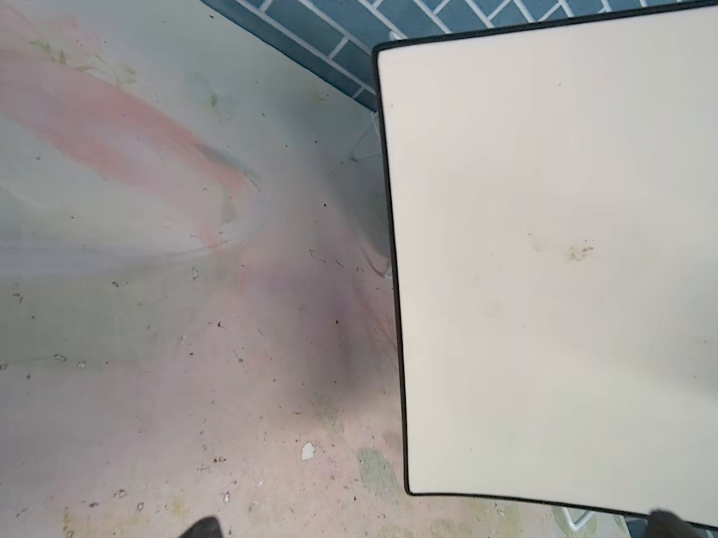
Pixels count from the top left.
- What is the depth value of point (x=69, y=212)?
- Approximately 0.277 m.
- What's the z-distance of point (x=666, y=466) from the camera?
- 0.183 m or so.
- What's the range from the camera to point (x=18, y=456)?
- It's 0.217 m away.
